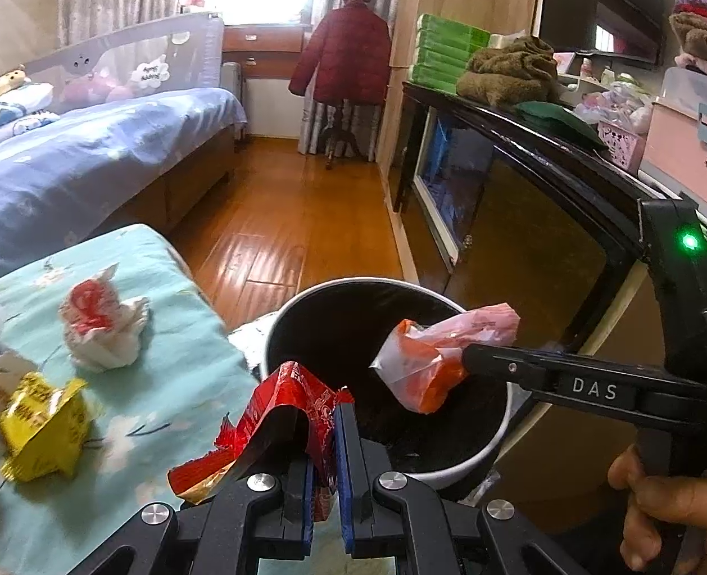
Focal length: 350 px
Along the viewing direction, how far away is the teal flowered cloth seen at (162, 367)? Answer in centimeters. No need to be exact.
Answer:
17 cm
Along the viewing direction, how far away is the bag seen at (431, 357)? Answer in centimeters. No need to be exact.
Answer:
19 cm
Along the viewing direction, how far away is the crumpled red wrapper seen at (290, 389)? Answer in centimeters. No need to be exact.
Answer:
9 cm
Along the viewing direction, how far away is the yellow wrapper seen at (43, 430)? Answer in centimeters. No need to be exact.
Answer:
10 cm
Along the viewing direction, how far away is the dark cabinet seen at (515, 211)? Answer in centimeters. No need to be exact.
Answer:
49 cm
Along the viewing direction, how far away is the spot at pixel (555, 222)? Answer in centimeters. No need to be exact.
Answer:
39 cm
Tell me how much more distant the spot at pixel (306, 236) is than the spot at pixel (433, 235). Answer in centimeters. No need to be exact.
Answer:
34 cm
